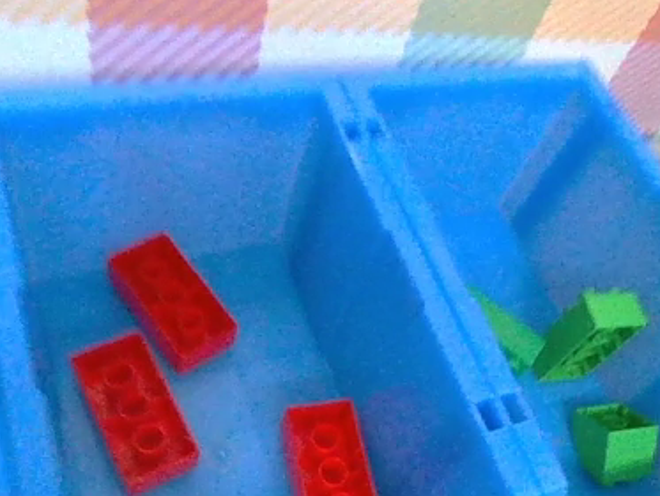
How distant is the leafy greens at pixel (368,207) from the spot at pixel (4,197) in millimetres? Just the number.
not in view

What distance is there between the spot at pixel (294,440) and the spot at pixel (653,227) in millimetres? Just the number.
211

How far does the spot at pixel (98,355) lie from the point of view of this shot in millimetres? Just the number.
310

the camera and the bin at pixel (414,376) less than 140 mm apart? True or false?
false

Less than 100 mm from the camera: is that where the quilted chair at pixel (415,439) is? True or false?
no quilted chair in view

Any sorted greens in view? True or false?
true

